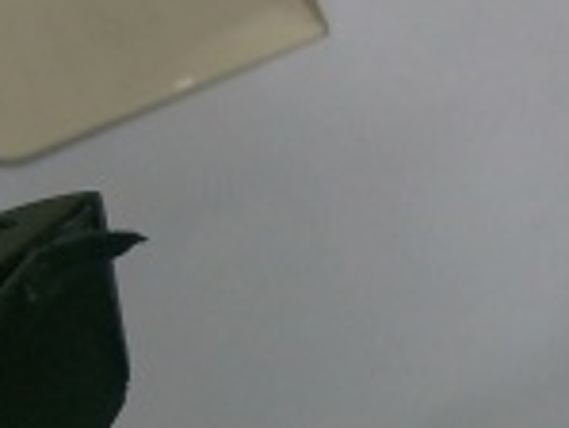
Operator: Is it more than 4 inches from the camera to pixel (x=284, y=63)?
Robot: yes
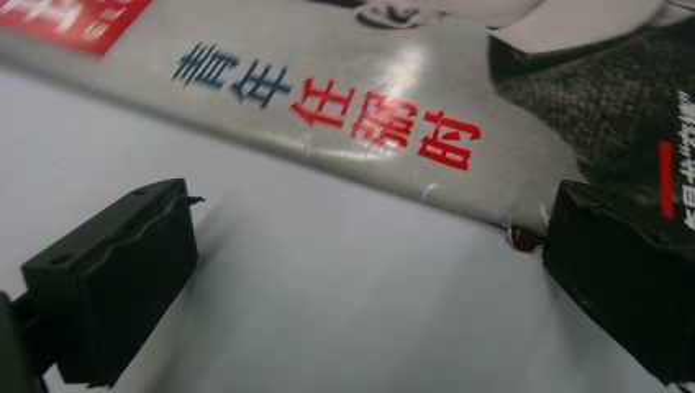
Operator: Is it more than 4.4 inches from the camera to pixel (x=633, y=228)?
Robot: no
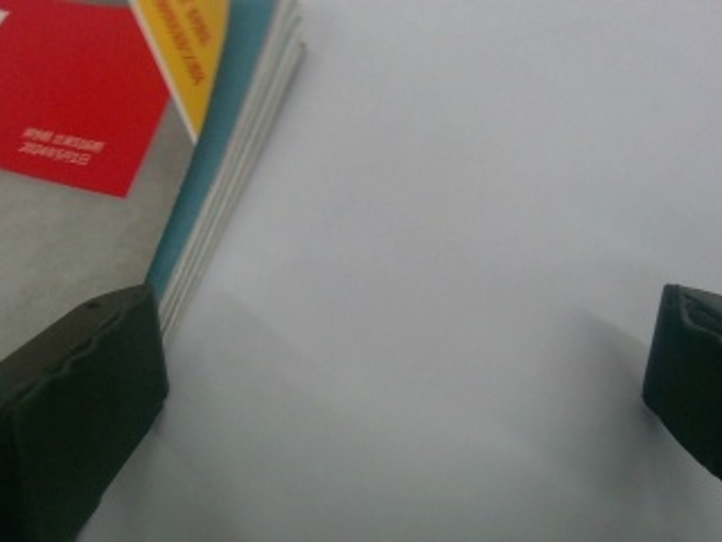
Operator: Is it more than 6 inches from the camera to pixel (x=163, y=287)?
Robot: no
